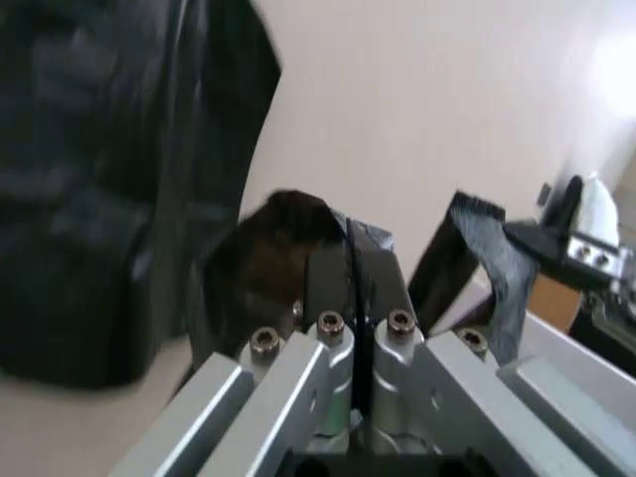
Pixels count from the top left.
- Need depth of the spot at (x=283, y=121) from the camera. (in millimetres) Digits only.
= 487
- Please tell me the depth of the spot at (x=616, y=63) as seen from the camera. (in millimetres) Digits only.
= 1467
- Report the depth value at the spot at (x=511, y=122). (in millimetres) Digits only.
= 1071
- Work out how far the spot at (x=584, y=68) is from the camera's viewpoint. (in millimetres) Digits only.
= 1321
